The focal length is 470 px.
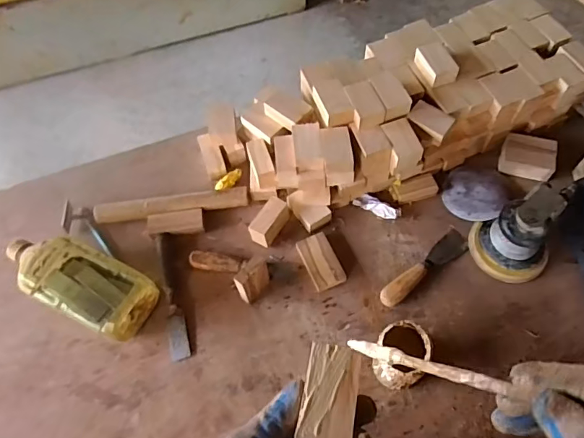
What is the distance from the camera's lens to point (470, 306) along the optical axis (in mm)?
656

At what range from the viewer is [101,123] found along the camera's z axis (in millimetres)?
1749

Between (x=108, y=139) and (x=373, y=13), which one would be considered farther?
(x=373, y=13)

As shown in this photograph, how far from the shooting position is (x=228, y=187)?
0.754m

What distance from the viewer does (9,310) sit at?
0.688 meters

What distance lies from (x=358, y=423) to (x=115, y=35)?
1.840 meters

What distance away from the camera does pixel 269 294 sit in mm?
676

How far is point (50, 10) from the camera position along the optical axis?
5.567 ft

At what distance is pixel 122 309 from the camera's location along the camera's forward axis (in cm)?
61.1

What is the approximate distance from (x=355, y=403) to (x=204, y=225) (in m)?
0.415

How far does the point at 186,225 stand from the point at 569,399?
55.6 centimetres

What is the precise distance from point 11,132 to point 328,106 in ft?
4.913

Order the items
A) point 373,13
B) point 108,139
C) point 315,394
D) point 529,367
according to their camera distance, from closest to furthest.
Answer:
point 529,367
point 315,394
point 108,139
point 373,13

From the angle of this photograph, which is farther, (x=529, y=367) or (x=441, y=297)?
(x=441, y=297)

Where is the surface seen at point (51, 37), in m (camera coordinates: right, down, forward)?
(-0.859, -0.654, 1.761)

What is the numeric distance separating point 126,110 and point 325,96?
1293 millimetres

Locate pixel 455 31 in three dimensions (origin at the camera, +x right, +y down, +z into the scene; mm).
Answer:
(271, -310, 756)

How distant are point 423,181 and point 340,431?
18.14 inches

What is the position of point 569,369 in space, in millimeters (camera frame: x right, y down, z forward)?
(171, 93, 277)

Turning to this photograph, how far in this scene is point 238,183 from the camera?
76.0 centimetres

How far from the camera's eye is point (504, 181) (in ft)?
2.376

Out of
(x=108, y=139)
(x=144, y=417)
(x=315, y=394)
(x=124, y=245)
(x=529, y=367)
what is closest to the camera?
(x=529, y=367)

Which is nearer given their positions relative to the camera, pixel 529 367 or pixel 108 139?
pixel 529 367
